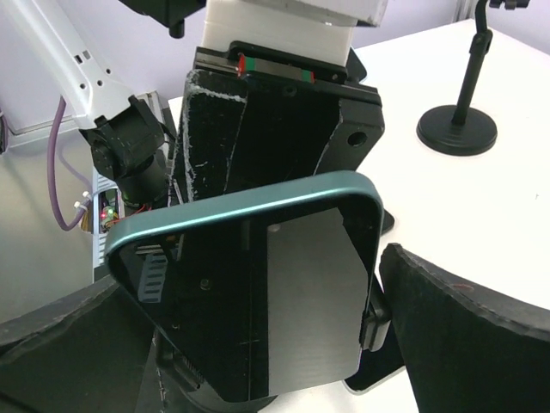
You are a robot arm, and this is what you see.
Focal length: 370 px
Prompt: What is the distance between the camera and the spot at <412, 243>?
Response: around 43.7 cm

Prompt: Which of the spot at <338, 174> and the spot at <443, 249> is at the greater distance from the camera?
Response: the spot at <443, 249>

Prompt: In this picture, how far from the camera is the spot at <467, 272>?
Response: around 40.3 cm

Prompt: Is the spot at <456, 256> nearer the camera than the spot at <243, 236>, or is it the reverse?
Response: the spot at <243, 236>

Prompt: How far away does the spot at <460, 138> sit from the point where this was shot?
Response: around 53.7 cm

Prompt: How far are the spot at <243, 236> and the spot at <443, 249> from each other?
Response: around 38.9 cm

